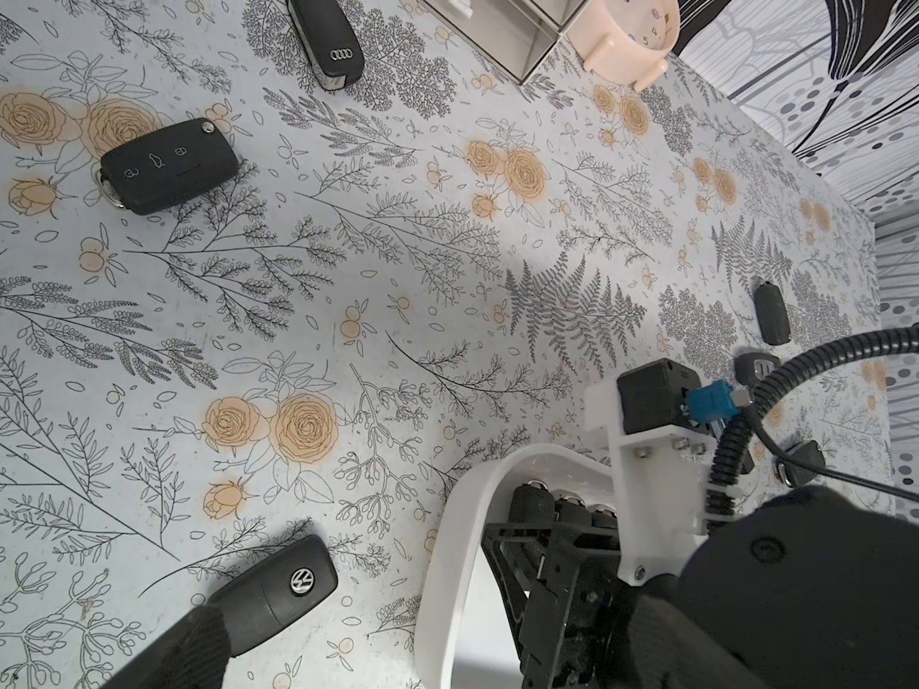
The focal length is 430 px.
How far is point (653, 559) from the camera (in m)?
0.182
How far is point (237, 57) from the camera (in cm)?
26.9
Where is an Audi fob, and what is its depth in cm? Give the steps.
Location: (321, 24)
Endpoints: (305, 48), (353, 29)
Size in the image = sqrt((353 - 305)**2 + (48 - 29)**2) = 52 px
Actual size ~ 3.5 cm
Distance = focal length * actual size / size in the image = 430 * 3.5 / 52 = 28.9 cm
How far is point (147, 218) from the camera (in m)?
0.236
